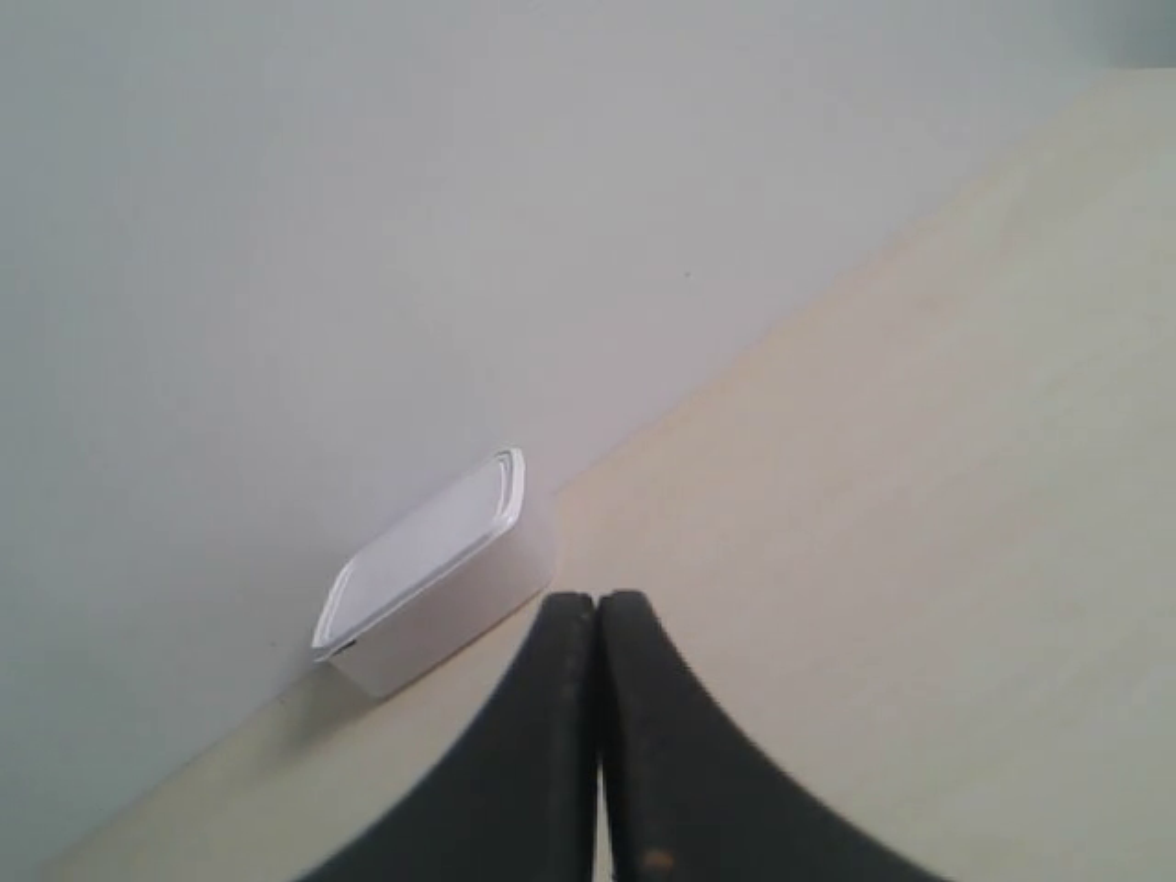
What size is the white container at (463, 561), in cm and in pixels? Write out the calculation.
Real span ≈ 18.5 cm
Edges: (326, 661), (543, 503)
Apparent span = √((543 - 326)² + (661 - 503)²) = 268 px
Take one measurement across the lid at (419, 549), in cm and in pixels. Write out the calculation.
Real span ≈ 19.2 cm
Edges: (317, 625), (523, 474)
Apparent span = √((523 - 317)² + (625 - 474)²) = 255 px
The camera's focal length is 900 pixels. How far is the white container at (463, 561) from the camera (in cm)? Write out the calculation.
Depth = focal length × real span / apparent span = 900 × 18.5 / 268 = 62.1 cm
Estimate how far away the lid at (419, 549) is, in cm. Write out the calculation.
Depth = focal length × real span / apparent span = 900 × 19.2 / 255 = 67.8 cm
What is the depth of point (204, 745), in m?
0.793
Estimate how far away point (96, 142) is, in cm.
60.3
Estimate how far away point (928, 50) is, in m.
0.640
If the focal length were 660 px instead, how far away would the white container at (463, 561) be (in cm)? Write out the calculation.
Depth = focal length × real span / apparent span = 660 × 18.5 / 268 = 45.6 cm
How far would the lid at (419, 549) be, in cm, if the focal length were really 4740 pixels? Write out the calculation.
Depth = focal length × real span / apparent span = 4740 × 19.2 / 255 = 356.9 cm
